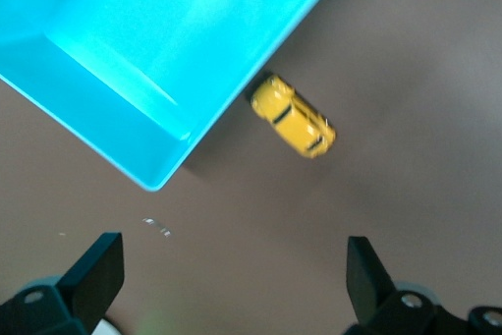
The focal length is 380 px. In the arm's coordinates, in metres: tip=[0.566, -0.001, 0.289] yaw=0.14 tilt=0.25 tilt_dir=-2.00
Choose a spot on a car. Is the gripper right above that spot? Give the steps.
Car: at (295, 117)
Where the gripper would land: (283, 96)
Error right in the picture ≈ 0.013 m
Error up in the picture ≈ -0.022 m
Picture right, in the arm's axes = (cos(yaw), sin(yaw)) = (cos(0.14), sin(0.14)) = (0.990, 0.140)
Picture up, in the arm's axes = (-sin(yaw), cos(yaw)) = (-0.140, 0.990)
Move = error right × picture right + error up × picture up = 0.013 × (0.990, 0.140) + (-0.022) × (-0.140, 0.990) = (0.016, -0.020) m
New position = tip + move = (0.566, -0.001) + (0.016, -0.020) = (0.582, -0.021) m
Distance to move = √(0.016² + (-0.020)²) = 0.026 m
Lined up (within 0.02 m)? 0.026 ≥ 0.02, so no
